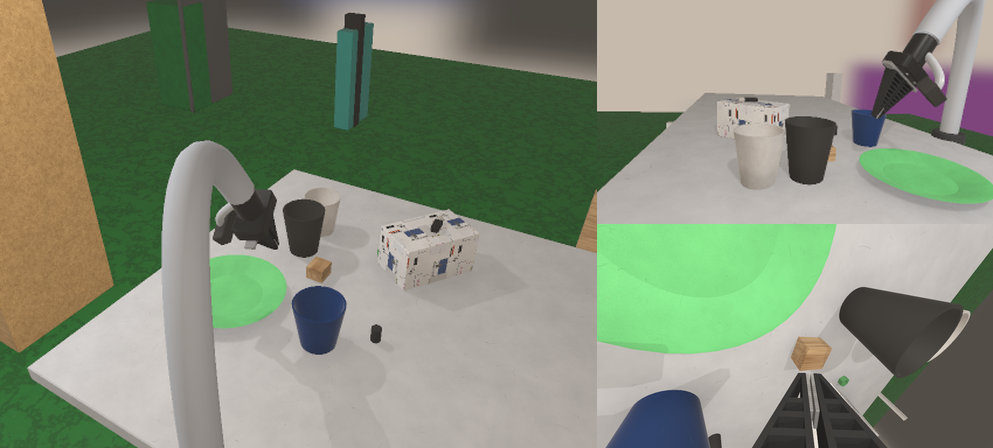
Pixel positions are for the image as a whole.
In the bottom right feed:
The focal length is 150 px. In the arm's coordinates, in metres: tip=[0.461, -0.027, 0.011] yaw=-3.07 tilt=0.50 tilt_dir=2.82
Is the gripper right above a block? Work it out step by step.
Block: at (810, 353)
Going straight down, the gripper lands at: (764, 315)
Gap right in the picture ~ 0.051 m
Gap up in the picture ~ -0.055 m
Picture right, in the arm's axes = (cos(yaw), sin(yaw)) = (cos(-3.07), sin(-3.07)) = (-0.997, -0.072)
Picture up, in the arm's axes = (-sin(yaw), cos(yaw)) = (0.072, -0.997)
Move = gap right * picture right + gap up * picture up = 0.051 * (-0.997, -0.072) + (-0.055) * (0.072, -0.997) = (-0.055, 0.051) m
Goal = tip + move = (0.461, -0.027) + (-0.055, 0.051) = (0.406, 0.024) m
Distance to move = sqrt((-0.055)**2 + 0.051**2) = 0.075 m
Lined up (within 0.02 m)? 0.075 >= 0.02, so no
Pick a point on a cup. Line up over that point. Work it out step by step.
Cup: at (899, 326)
Going straight down, the gripper lands at: (764, 315)
Gap right in the picture ~ 0.105 m
Gap up in the picture ~ 0.001 m
Picture right, in the arm's axes = (cos(yaw), sin(yaw)) = (cos(-3.07), sin(-3.07)) = (-0.997, -0.072)
Picture up, in the arm's axes = (-sin(yaw), cos(yaw)) = (0.072, -0.997)
Move = gap right * picture right + gap up * picture up = 0.105 * (-0.997, -0.072) + 0.001 * (0.072, -0.997) = (-0.105, -0.009) m
Goal = tip + move = (0.461, -0.027) + (-0.105, -0.009) = (0.356, -0.036) m
Distance to move = sqrt((-0.105)**2 + (-0.009)**2) = 0.105 m
Already lined up (within 0.02 m)? 0.105 >= 0.02, so no
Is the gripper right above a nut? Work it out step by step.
Nut: at (842, 380)
Going straight down, the gripper lands at: (764, 315)
Gap right in the picture ~ 0.154 m
Gap up in the picture ~ -0.175 m
Picture right, in the arm's axes = (cos(yaw), sin(yaw)) = (cos(-3.07), sin(-3.07)) = (-0.997, -0.072)
Picture up, in the arm's axes = (-sin(yaw), cos(yaw)) = (0.072, -0.997)
Move = gap right * picture right + gap up * picture up = 0.154 * (-0.997, -0.072) + (-0.175) * (0.072, -0.997) = (-0.166, 0.163) m
Goal = tip + move = (0.461, -0.027) + (-0.166, 0.163) = (0.295, 0.136) m
Distance to move = sqrt((-0.166)**2 + 0.163**2) = 0.233 m
Lined up (within 0.02 m)? 0.233 >= 0.02, so no
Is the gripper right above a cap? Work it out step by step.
Cap: at (715, 441)
Going straight down, the gripper lands at: (764, 315)
Gap right in the picture ~ -0.085 m
Gap up in the picture ~ -0.191 m
Picture right, in the arm's axes = (cos(yaw), sin(yaw)) = (cos(-3.07), sin(-3.07)) = (-0.997, -0.072)
Picture up, in the arm's axes = (-sin(yaw), cos(yaw)) = (0.072, -0.997)
Move = gap right * picture right + gap up * picture up = -0.085 * (-0.997, -0.072) + (-0.191) * (0.072, -0.997) = (0.071, 0.197) m
Goal = tip + move = (0.461, -0.027) + (0.071, 0.197) = (0.532, 0.170) m
Distance to move = sqrt(0.071**2 + 0.197**2) = 0.209 m
Lined up (within 0.02 m)? 0.209 >= 0.02, so no
